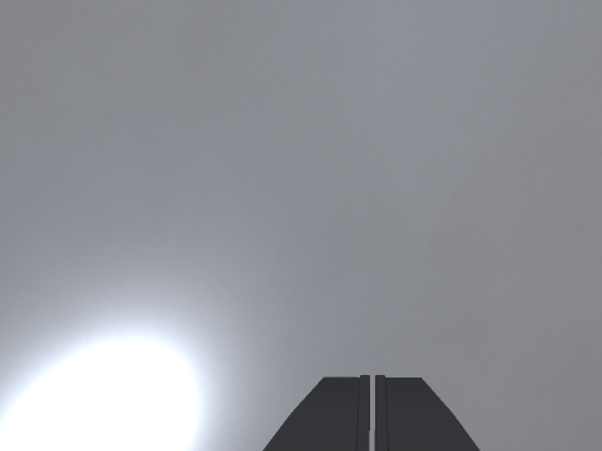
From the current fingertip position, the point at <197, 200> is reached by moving 0.04m to the left, 0.03m up and 0.03m forward.
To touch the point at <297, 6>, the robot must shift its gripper 0.01m to the left, 0.07m up and 0.03m forward.
